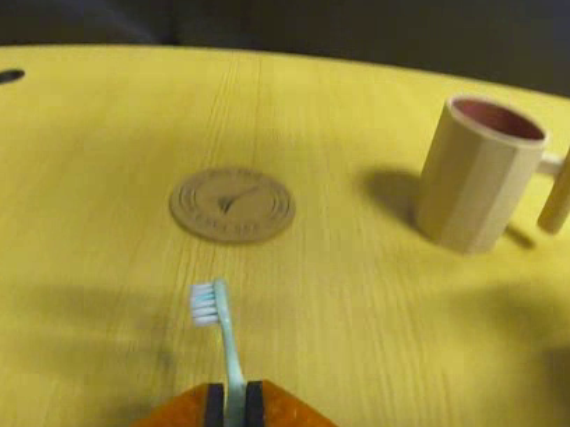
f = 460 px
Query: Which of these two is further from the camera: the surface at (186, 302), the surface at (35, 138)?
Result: surface at (35, 138)
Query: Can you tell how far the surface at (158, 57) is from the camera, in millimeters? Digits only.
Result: 568
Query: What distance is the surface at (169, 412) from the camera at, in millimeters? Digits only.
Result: 119
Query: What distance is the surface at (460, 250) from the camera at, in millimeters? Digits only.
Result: 317
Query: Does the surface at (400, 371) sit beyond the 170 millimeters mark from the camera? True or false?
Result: true
